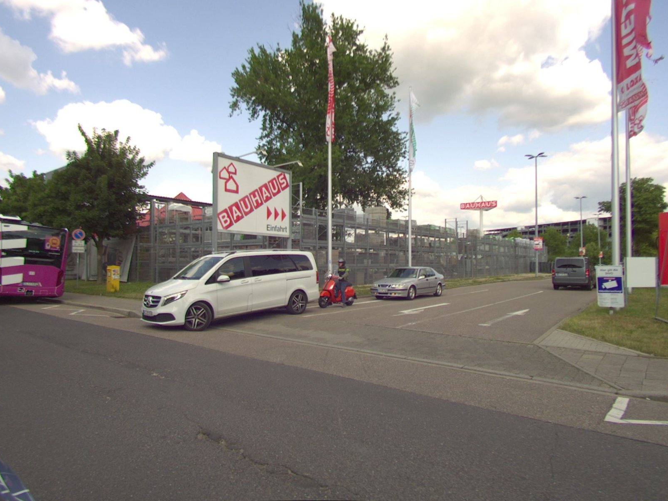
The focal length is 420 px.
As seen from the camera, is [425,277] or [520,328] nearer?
[520,328]

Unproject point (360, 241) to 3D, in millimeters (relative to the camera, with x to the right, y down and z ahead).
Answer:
(1770, -560, 27420)

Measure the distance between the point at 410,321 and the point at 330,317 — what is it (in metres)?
2.23

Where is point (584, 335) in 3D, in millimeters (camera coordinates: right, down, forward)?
(5063, 1677, 8657)

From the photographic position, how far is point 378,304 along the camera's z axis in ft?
53.3

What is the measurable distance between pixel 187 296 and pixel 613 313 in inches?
439

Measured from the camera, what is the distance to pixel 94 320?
38.1ft

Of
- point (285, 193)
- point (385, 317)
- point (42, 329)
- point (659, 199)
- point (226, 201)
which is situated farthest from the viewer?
point (659, 199)

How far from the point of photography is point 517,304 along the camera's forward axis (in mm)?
15906

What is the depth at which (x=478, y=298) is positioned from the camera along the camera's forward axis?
19.1 metres

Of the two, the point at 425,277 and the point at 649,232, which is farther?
the point at 649,232

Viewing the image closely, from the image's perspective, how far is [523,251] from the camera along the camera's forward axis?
56755mm

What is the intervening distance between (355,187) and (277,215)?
14.9 m

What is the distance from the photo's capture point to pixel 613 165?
40.8 ft

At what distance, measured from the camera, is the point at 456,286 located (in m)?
29.3

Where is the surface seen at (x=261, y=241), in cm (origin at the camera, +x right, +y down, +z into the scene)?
(-360, -41, 2059)

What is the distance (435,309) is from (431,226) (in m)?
21.3

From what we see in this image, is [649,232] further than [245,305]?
Yes

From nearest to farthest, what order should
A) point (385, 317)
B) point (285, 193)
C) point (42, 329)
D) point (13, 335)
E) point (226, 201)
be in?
point (13, 335)
point (42, 329)
point (385, 317)
point (226, 201)
point (285, 193)

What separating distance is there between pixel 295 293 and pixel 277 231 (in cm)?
636

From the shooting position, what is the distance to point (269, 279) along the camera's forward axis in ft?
37.5

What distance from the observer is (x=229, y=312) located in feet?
34.6

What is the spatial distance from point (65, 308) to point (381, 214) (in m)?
19.2
